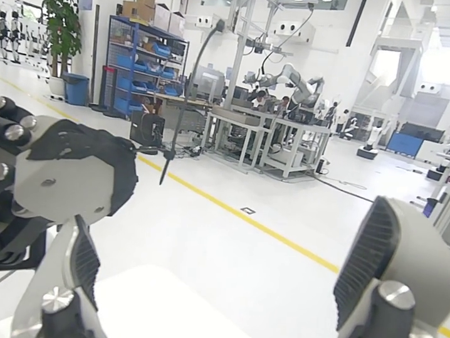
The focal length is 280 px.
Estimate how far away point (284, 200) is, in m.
3.24
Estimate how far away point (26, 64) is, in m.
5.65
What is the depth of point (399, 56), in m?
6.07
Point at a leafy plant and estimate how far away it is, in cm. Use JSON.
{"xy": [61, 7], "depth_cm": 442.8}
